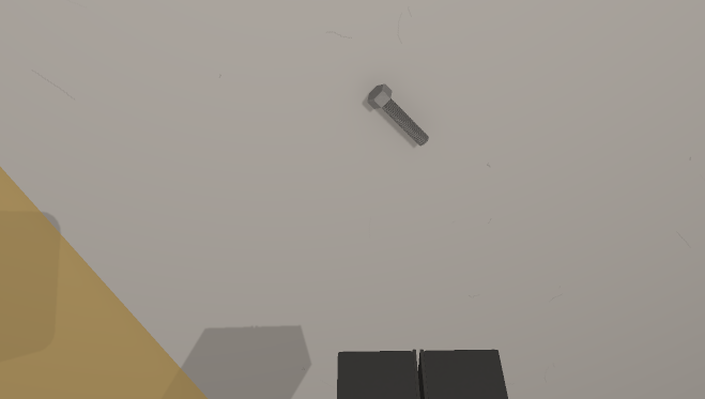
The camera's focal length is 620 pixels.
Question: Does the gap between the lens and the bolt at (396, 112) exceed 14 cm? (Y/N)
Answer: Y

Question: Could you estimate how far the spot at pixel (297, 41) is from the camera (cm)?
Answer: 16.7 cm

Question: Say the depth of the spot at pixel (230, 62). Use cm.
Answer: 16.6 cm

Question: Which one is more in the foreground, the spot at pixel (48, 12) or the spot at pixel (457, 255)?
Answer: the spot at pixel (48, 12)

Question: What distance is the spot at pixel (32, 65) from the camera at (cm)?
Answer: 15.5 cm

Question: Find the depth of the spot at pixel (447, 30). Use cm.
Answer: 17.5 cm

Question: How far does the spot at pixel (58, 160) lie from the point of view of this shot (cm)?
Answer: 16.7 cm

